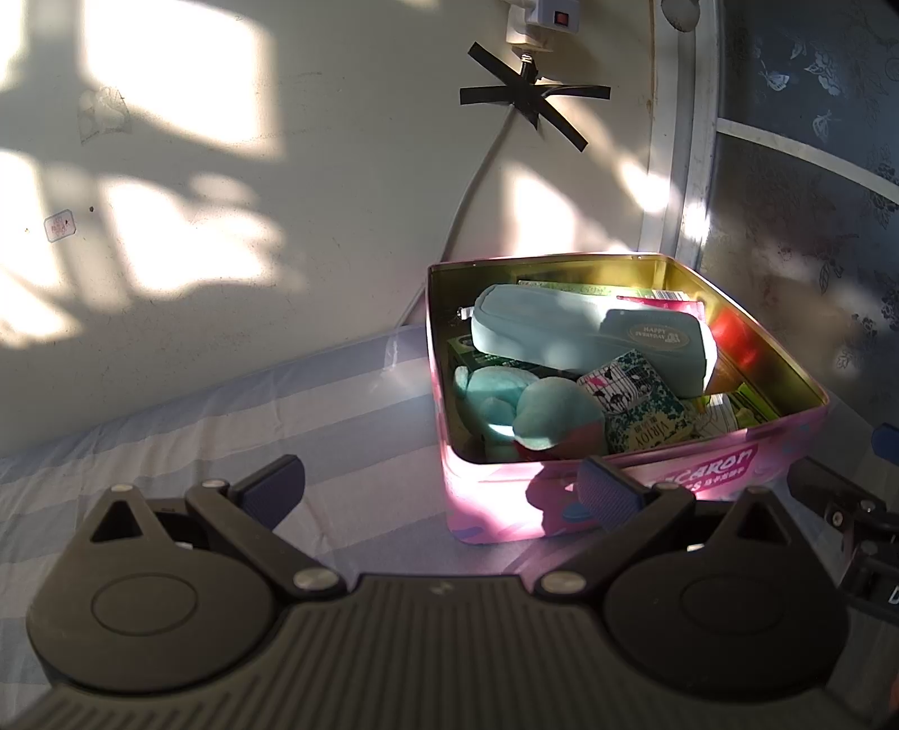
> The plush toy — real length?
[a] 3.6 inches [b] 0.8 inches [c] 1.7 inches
a
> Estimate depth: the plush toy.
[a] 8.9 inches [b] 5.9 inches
a
